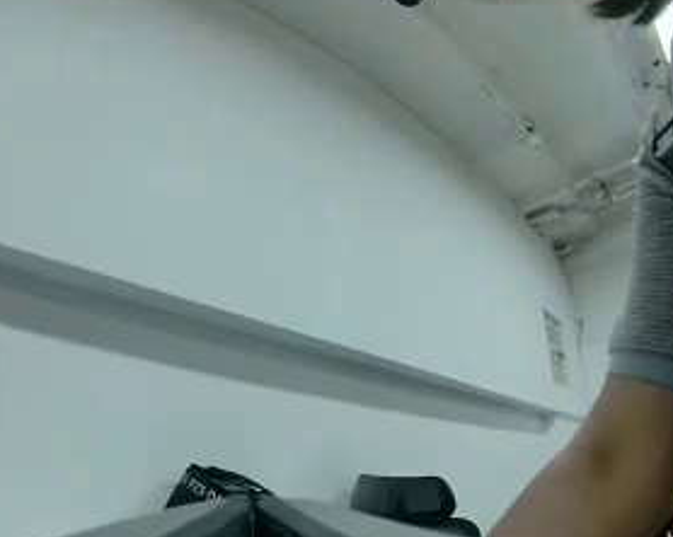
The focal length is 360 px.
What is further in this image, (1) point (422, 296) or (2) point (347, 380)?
(1) point (422, 296)

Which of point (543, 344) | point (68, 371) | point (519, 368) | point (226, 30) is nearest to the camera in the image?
point (68, 371)

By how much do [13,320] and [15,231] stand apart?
231 mm

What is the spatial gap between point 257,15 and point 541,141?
5.749 ft

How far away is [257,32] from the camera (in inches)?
60.89

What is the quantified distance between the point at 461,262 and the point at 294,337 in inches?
44.86

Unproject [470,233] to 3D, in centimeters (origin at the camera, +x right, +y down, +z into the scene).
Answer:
(76.6, -20.5, 212.4)

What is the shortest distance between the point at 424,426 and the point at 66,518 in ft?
4.443

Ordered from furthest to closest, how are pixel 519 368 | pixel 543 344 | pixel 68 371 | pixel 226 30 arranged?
1. pixel 543 344
2. pixel 519 368
3. pixel 226 30
4. pixel 68 371

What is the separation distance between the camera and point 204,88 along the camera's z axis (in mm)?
1200

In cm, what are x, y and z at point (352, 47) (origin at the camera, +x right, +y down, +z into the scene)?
(12.3, -117.1, 185.1)

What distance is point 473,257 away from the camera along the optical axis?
6.676ft

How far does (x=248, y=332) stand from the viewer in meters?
1.065

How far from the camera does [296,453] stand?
1.058 metres

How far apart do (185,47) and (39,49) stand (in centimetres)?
53.4

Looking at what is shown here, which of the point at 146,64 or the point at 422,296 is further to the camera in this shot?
the point at 422,296

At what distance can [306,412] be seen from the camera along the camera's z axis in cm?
113.4

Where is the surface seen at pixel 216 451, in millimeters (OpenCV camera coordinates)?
(-319, 512, 899)

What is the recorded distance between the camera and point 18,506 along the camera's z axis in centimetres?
52.4

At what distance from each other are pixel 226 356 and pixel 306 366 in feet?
0.964

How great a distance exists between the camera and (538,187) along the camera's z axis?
2704 millimetres

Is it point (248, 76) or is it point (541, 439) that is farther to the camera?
point (541, 439)

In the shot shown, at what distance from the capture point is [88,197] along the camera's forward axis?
79.8cm
